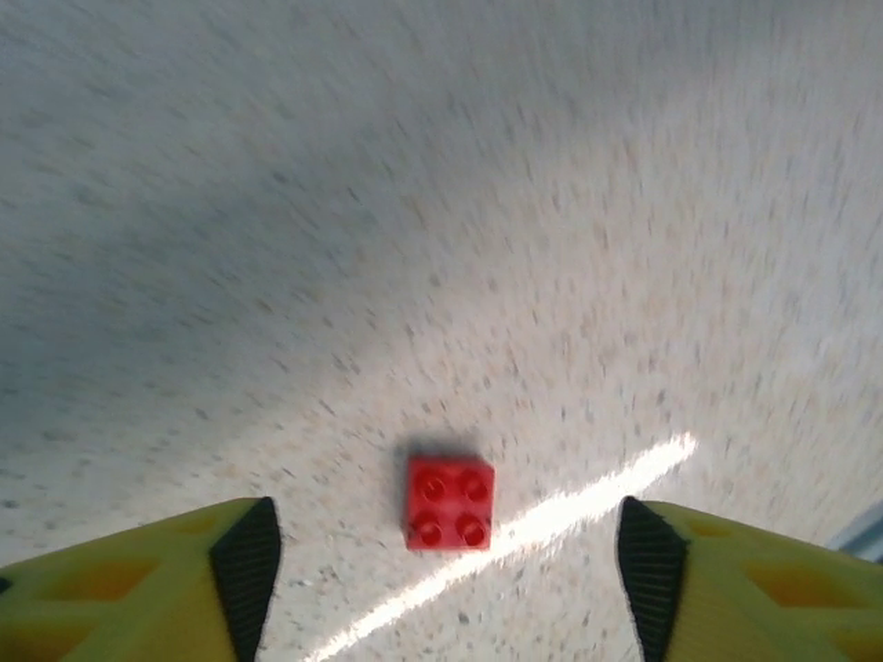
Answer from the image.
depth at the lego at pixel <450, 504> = 19.9 cm.
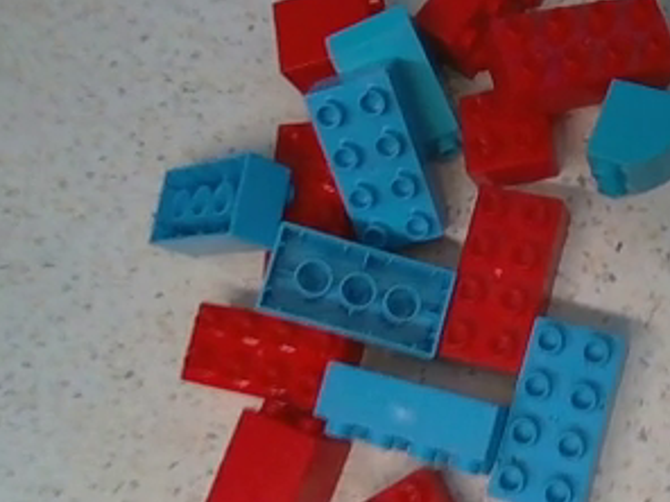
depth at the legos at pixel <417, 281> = 32.3 cm.
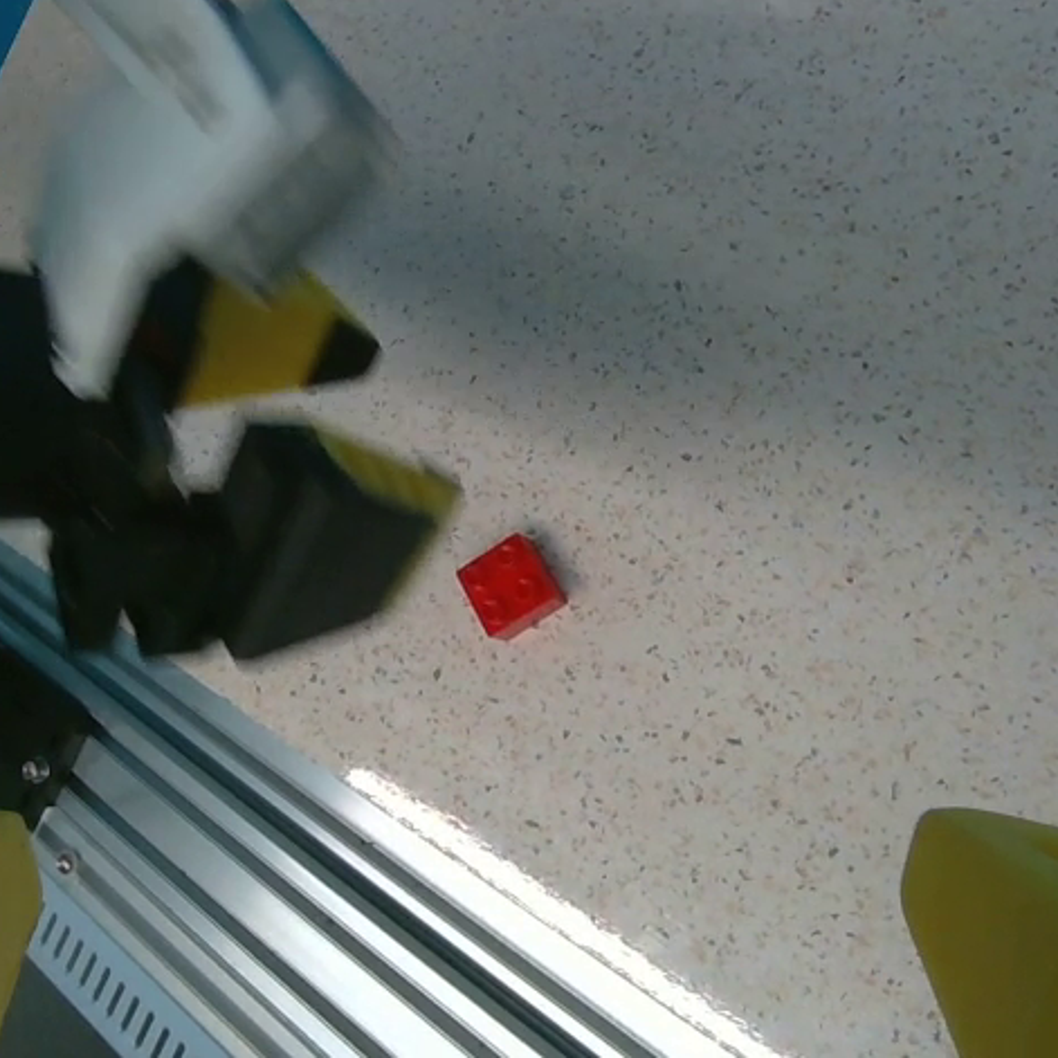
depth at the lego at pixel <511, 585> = 35.1 cm.
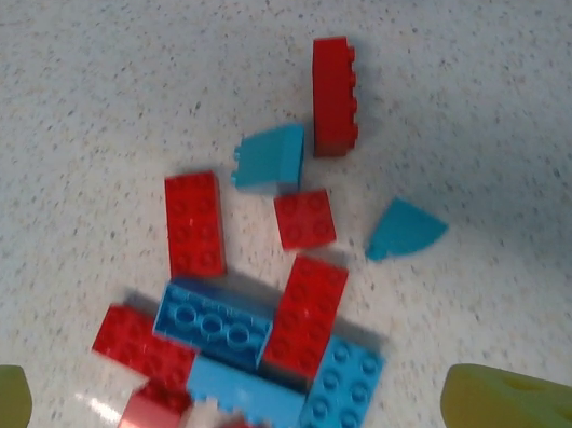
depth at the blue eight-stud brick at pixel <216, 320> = 24.5 cm.
